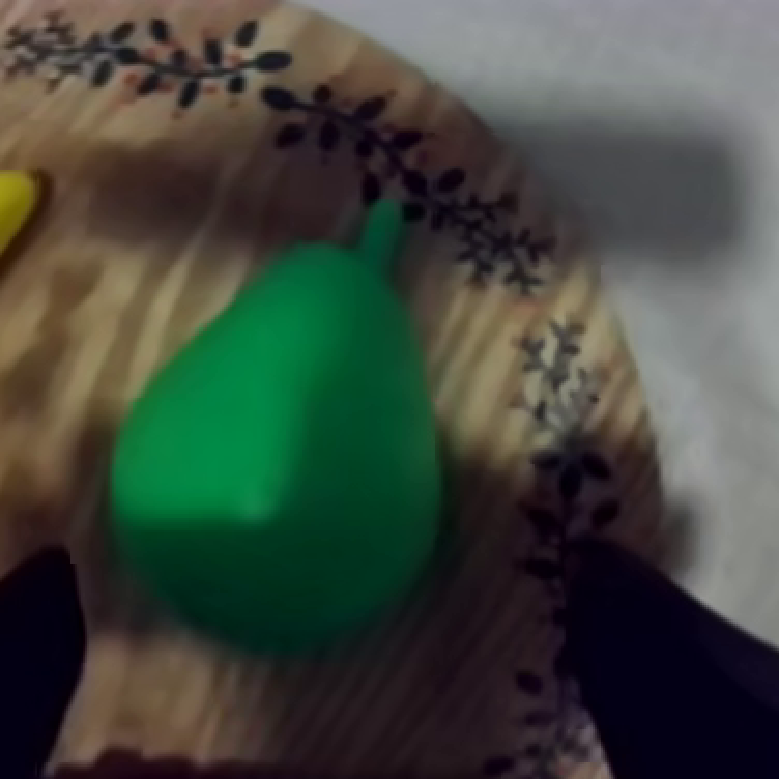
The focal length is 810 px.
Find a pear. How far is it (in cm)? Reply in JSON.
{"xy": [274, 487], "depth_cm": 13.5}
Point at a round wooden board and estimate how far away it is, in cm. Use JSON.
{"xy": [216, 121], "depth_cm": 17.9}
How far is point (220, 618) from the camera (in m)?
0.145
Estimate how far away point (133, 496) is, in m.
0.144
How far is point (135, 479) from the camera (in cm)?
14.4
